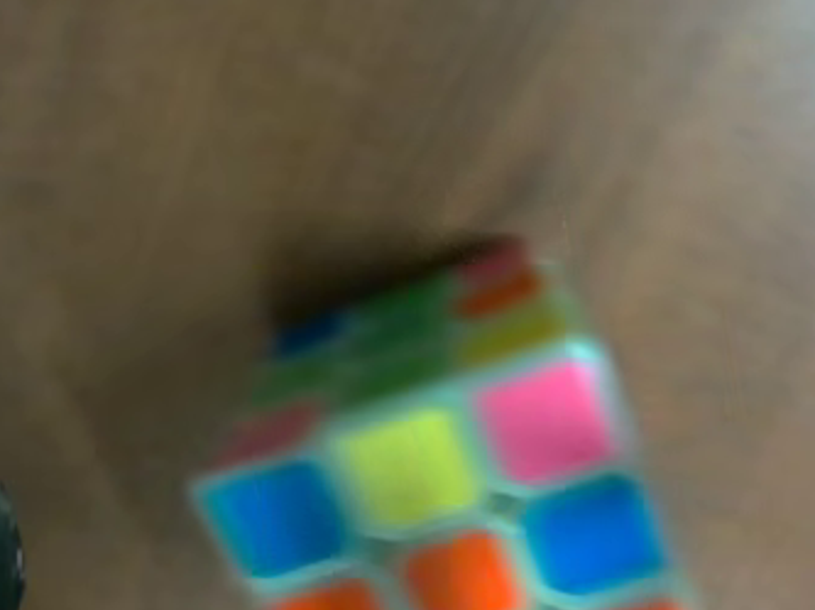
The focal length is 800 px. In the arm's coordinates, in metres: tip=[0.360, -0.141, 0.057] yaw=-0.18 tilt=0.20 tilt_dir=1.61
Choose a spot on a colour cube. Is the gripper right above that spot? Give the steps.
Colour cube: pixel (422, 496)
Where the gripper would land: (403, 482)
Error right in the picture: about 0.003 m
Error up in the picture: about -0.001 m
Picture right, in the arm's axes = (cos(yaw), sin(yaw)) = (cos(-0.18), sin(-0.18)) = (0.984, -0.179)
Picture up, in the arm's axes = (-sin(yaw), cos(yaw)) = (0.179, 0.984)
Move = error right * picture right + error up * picture up = 0.003 * (0.984, -0.179) + (-0.001) * (0.179, 0.984) = (0.003, -0.002) m
Goal = tip + move = (0.360, -0.141) + (0.003, -0.002) = (0.363, -0.143) m
Length of the move = sqrt(0.003^2 + (-0.002)^2) = 0.004 m
Lined up (within 0.02 m)? 0.004 < 0.02, so yes
